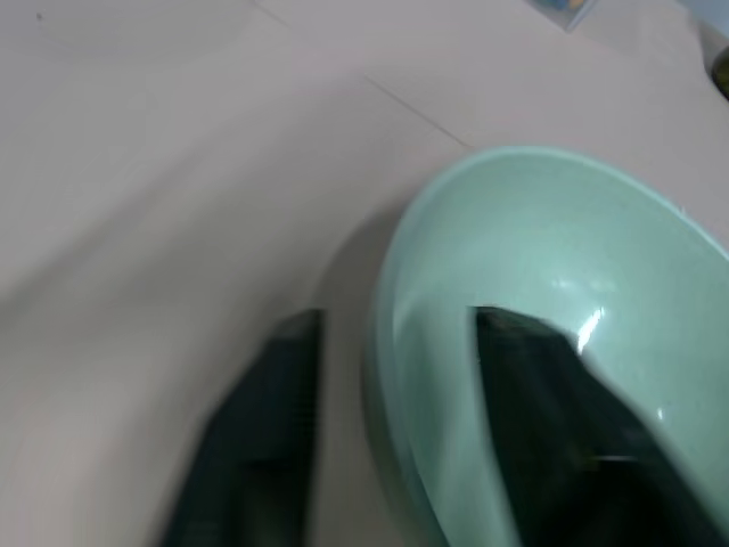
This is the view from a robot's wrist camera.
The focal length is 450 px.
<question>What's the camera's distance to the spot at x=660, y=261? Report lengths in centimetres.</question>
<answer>about 16.8 cm</answer>
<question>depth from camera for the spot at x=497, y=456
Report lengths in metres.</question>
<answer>about 0.081 m</answer>
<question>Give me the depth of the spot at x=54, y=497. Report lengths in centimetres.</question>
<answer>about 10.3 cm</answer>
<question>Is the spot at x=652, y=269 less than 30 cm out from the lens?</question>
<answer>yes</answer>
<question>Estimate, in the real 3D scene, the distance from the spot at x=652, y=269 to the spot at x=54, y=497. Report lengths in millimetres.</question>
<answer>about 201 mm</answer>
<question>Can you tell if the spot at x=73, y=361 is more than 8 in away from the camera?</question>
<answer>no</answer>
